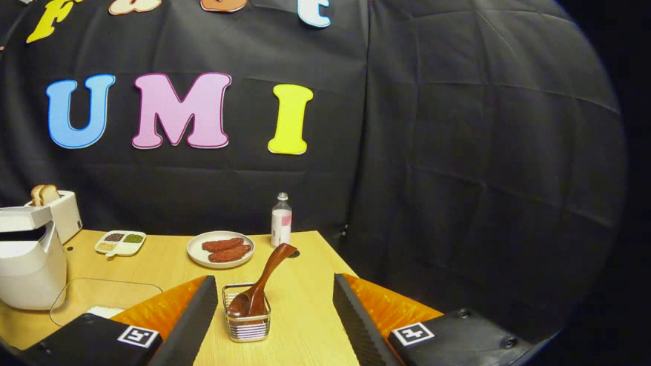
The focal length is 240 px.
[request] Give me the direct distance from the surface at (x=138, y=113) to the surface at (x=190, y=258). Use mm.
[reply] 582
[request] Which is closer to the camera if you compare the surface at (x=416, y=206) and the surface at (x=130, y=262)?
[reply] surface at (x=130, y=262)
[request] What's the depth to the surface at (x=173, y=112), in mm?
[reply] 660
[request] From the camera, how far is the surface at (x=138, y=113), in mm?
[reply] 592
